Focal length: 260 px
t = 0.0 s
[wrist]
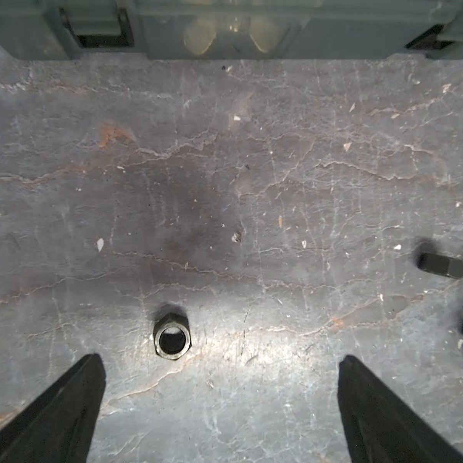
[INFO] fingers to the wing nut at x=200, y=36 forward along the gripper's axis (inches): 3.8
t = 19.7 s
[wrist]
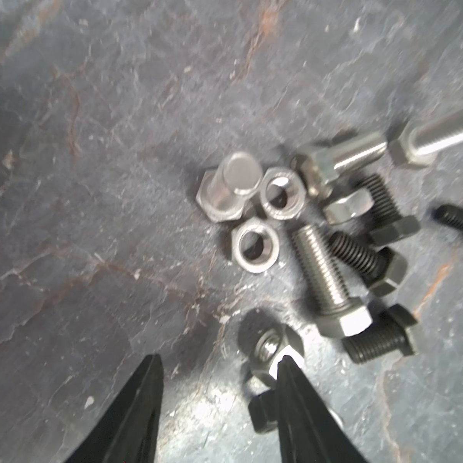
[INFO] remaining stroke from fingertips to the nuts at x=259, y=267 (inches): 1.5
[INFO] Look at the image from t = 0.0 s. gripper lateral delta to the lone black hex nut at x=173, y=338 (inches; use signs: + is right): -0.9
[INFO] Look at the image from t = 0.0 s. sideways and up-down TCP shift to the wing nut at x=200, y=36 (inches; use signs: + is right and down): [-0.3, -4.3]
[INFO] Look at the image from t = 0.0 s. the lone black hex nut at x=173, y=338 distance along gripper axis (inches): 1.8
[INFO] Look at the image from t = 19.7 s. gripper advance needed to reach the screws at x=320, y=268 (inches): 1.6
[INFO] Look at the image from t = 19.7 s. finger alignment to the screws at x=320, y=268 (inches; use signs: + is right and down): [2.0, -0.6]
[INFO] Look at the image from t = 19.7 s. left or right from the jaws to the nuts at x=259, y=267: right
